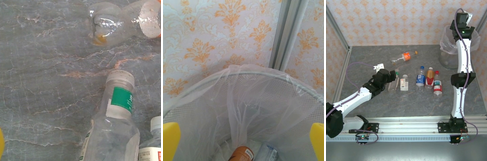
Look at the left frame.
> How far would my fingertips travel in a straight line to get to the green-label bottle located at 111,129?
10.8cm.
